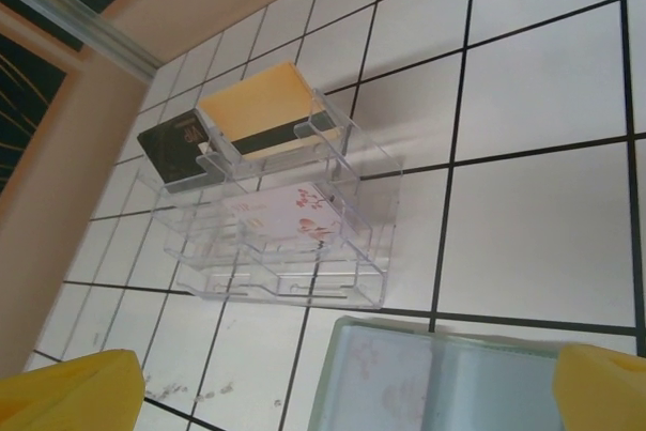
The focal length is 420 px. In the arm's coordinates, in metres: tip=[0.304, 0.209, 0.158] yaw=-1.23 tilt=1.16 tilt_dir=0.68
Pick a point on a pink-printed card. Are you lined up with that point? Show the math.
Pink-printed card: at (291, 213)
Going straight down, the gripper lands at: (541, 428)
Error right in the image ≈ -0.109 m
Error up in the image ≈ 0.131 m
Image right, in the arm's axes = (cos(yaw), sin(yaw)) = (cos(-1.23), sin(-1.23)) = (0.334, -0.942)
Image up, in the arm's axes = (-sin(yaw), cos(yaw)) = (0.942, 0.334)
Move = error right · image right + error up · image up = -0.109 · (0.334, -0.942) + 0.131 · (0.942, 0.334) = (0.087, 0.146) m
New position = tip + move = (0.304, 0.209) + (0.087, 0.146) = (0.391, 0.355) m
Distance to move = √(0.087² + 0.146²) = 0.170 m
Lined up (within 0.02 m)? 0.170 ≥ 0.02, so no
